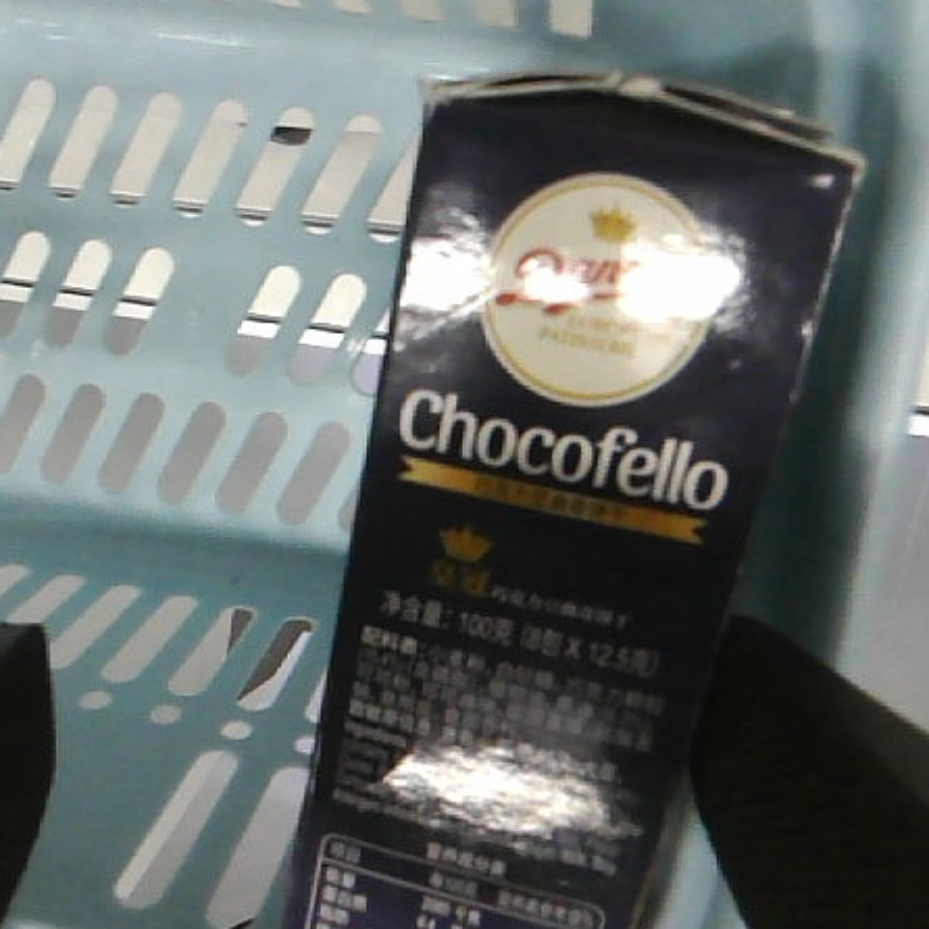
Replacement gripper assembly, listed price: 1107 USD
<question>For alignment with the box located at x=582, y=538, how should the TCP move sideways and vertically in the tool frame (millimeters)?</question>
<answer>right by 21, up by 25</answer>
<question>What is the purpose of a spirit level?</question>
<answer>A spirit level is used to determine whether a surface is perfectly horizontal or vertical.</answer>
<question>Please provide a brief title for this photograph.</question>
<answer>Dark Package in a Robot's View</answer>
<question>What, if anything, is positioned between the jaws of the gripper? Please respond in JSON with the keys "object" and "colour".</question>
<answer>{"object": "Chocofello box", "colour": "dark purple"}</answer>
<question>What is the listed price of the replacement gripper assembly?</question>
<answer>The listed price of the replacement gripper assembly is 1107 USD.</answer>
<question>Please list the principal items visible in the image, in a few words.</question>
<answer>Chocofello box, light blue slotted basket, black gripper jaws</answer>
